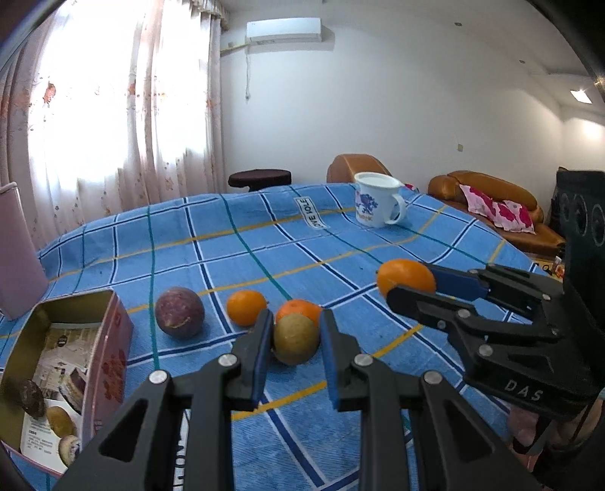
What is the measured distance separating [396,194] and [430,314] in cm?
36.5

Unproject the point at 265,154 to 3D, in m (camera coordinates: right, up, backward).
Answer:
(-0.333, 1.149, -2.364)

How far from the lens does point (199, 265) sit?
31.5 centimetres

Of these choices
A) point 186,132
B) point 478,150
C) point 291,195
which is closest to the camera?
point 291,195

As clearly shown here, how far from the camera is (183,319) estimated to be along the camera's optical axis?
17.9 centimetres

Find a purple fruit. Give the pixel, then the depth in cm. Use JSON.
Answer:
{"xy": [180, 312], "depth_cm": 18.0}

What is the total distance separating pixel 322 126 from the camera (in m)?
2.195

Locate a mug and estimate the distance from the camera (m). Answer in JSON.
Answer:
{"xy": [376, 206], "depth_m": 0.426}

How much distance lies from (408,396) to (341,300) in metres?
0.192

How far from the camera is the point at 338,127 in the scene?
7.179 feet

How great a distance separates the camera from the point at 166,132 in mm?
1333

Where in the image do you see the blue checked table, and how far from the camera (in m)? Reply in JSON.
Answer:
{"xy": [340, 242], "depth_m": 0.384}

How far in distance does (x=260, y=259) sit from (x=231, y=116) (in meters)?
2.500

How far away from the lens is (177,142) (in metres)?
1.523

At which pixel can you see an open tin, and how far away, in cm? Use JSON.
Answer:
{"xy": [110, 340], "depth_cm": 14.4}

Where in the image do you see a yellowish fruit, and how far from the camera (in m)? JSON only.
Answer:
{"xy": [296, 339], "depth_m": 0.105}

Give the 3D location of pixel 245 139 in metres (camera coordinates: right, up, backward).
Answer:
(-0.552, 1.316, -2.287)

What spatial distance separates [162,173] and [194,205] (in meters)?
1.355

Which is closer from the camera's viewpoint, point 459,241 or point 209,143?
point 459,241

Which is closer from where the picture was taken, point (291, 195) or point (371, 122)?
point (291, 195)

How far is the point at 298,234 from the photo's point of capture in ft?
1.351

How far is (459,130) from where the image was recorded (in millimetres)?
1997
